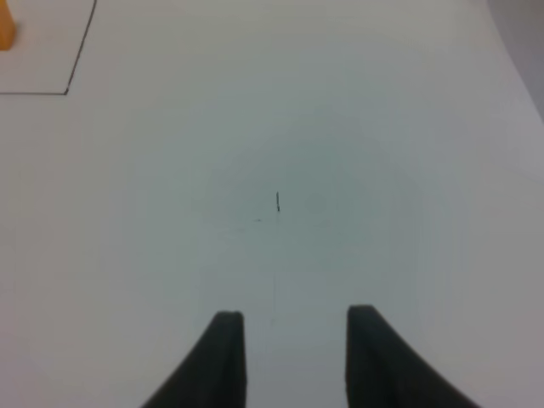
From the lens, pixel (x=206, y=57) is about 54.8 cm away.
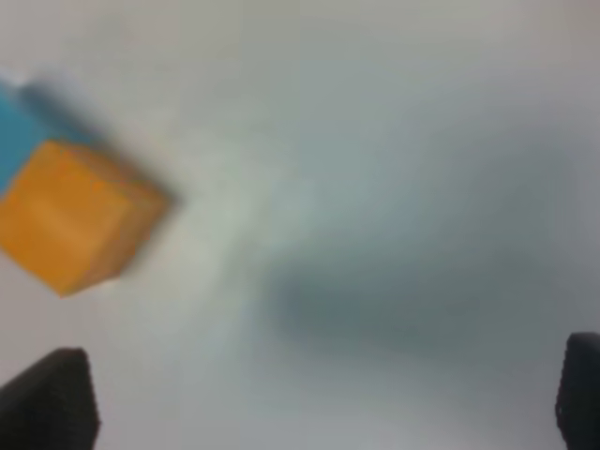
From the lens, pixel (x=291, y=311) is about 22.5 cm away.
